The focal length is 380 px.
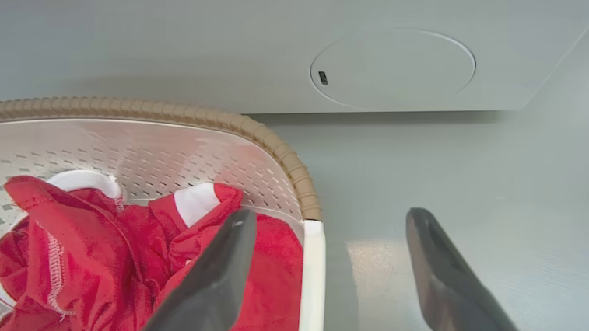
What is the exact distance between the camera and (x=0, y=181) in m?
0.305

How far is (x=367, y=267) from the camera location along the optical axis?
312 millimetres

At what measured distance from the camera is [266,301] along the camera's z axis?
0.750 ft

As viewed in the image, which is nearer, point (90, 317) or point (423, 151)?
point (90, 317)

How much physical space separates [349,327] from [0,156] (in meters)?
0.285

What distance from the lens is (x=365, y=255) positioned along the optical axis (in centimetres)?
31.6

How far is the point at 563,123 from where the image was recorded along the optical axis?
30.6 cm

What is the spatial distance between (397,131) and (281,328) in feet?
0.671

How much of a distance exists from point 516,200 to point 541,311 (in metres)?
0.090

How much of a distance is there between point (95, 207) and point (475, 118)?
1.001ft

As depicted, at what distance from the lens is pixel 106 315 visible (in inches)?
9.61

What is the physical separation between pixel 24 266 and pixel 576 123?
0.437 meters

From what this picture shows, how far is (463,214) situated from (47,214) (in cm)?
29.6

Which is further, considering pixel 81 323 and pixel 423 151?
pixel 423 151

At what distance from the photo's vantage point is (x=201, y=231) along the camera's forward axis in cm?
27.0

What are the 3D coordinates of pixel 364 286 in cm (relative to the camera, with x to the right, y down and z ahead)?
(5.8, 10.0, 30.7)

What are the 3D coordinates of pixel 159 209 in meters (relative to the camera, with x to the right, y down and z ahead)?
(-0.098, 0.033, 0.294)

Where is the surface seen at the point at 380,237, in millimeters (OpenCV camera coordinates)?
(74, 61, 319)

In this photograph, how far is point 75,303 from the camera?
0.252 meters

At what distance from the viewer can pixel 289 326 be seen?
0.740ft
